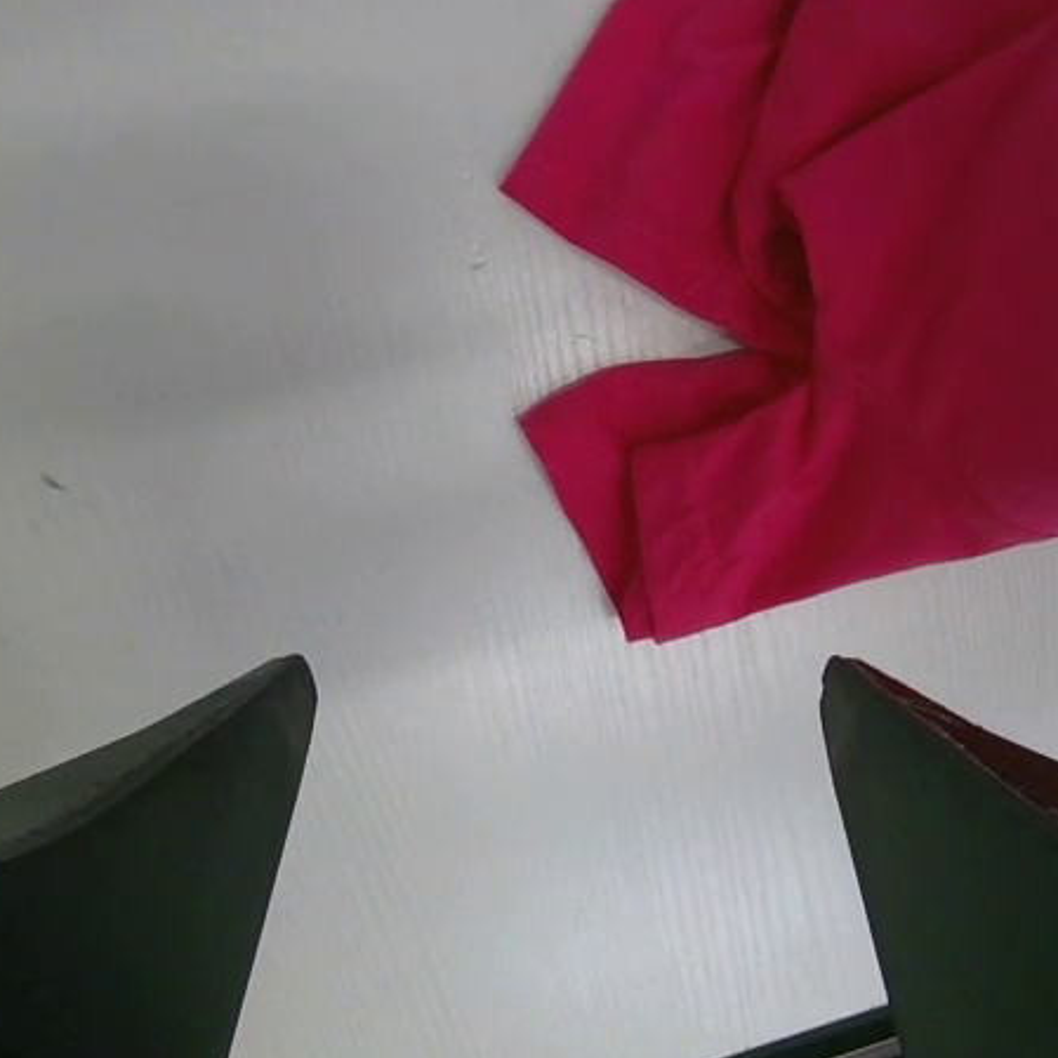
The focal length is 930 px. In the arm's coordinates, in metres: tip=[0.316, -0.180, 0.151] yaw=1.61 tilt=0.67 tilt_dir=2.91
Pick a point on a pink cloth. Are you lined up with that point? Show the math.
Pink cloth: at (1000, 232)
Spot straight below the gripper: (476, 516)
Error right in the picture: about 0.124 m
Error up in the picture: about 0.078 m
Picture right, in the arm's axes = (cos(yaw), sin(yaw)) = (cos(1.61), sin(1.61)) = (-0.039, 0.999)
Picture up, in the arm's axes = (-sin(yaw), cos(yaw)) = (-0.999, -0.039)
Move = error right * picture right + error up * picture up = 0.124 * (-0.039, 0.999) + 0.078 * (-0.999, -0.039) = (-0.083, 0.121) m
Target = tip + move = (0.316, -0.180) + (-0.083, 0.121) = (0.233, -0.059) m
Distance to move = sqrt((-0.083)^2 + 0.121^2) = 0.147 m
Lined up (within 0.02 m)? 0.147 >= 0.02, so no
